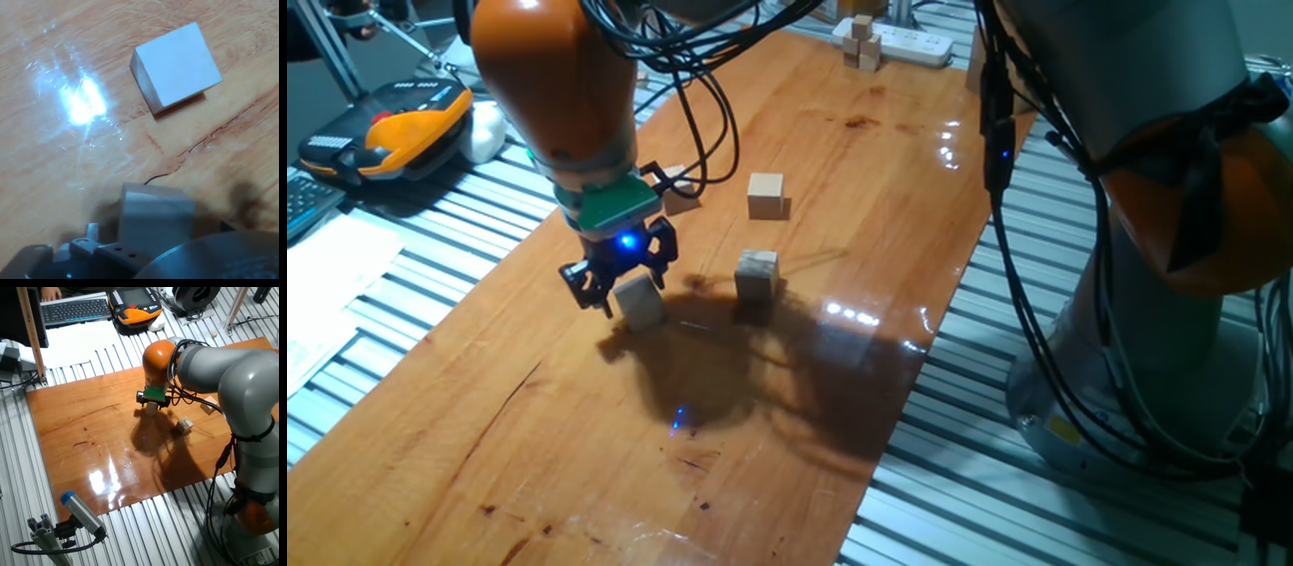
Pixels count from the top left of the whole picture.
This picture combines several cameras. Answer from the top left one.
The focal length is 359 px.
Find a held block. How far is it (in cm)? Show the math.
Pixel: (154, 217)
Edge pixels: (121, 218), (192, 225)
Apparent size = √((192 - 121)² + (225 - 218)²) = 71 px
True size ≈ 5.1 cm
Distance from the camera = focal length · true size / apparent size = 359 · 5.1 / 71 = 25.8 cm
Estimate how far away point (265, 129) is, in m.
0.313
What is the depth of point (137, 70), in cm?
28.9
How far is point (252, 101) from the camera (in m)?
0.314
